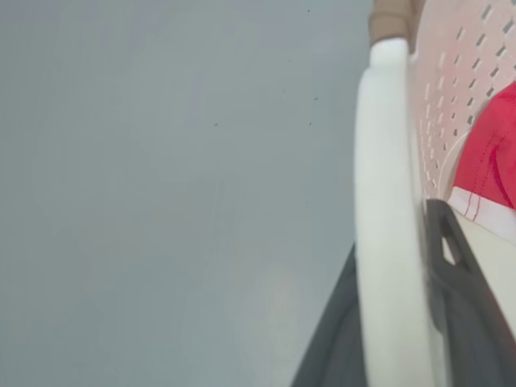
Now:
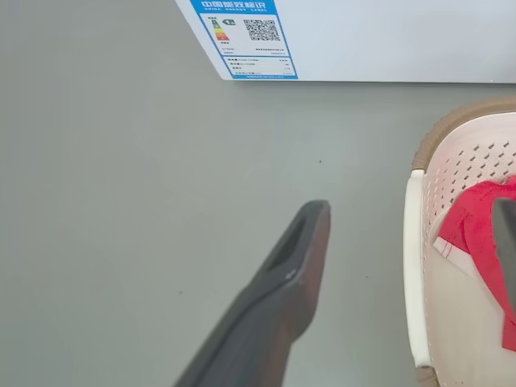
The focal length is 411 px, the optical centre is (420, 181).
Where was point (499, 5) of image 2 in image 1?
out of view
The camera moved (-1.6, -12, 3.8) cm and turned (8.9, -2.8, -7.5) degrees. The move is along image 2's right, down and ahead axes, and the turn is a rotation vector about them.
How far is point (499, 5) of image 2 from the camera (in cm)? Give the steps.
Match in image 1: out of view, so can't triangulate
Depth by eye ≈ 34.8 cm
